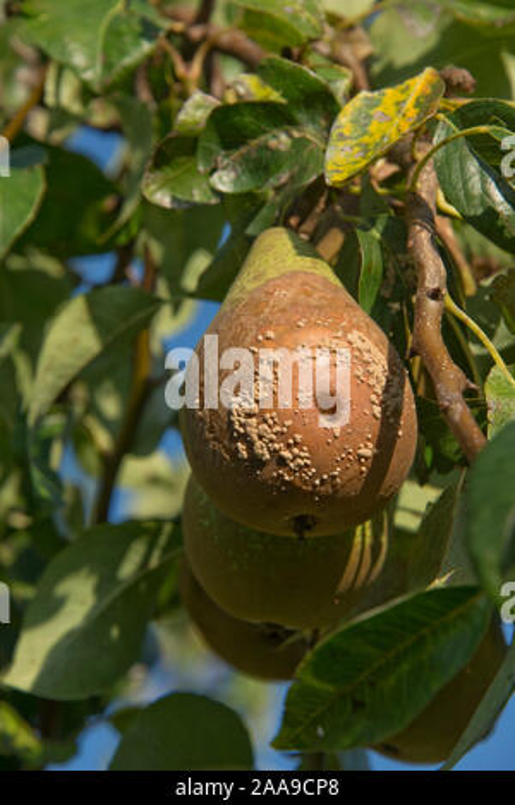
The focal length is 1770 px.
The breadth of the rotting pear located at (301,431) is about 71 millimetres.
